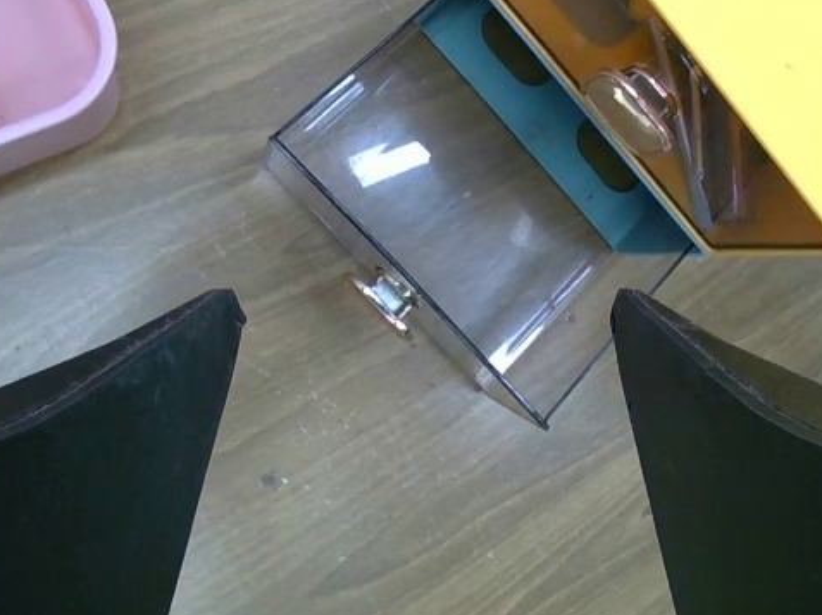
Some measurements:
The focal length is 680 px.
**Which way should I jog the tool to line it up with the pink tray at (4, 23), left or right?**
Going by the photo, left.

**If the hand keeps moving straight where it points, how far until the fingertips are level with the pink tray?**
It's 16.0 centimetres.

